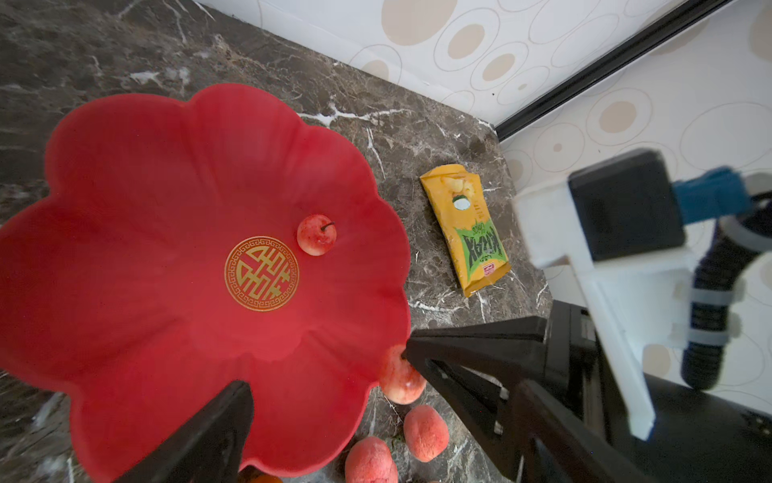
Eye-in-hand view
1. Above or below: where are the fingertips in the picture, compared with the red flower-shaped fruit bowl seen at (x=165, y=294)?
below
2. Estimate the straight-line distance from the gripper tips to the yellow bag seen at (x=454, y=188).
roughly 37 cm
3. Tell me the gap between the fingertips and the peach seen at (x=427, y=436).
roughly 20 cm
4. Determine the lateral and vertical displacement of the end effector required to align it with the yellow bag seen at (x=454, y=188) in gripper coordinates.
right by 12 cm; down by 4 cm
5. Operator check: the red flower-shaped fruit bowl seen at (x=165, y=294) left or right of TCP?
left
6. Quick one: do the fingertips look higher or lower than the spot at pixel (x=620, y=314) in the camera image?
lower
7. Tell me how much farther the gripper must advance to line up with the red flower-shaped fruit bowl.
roughly 8 cm
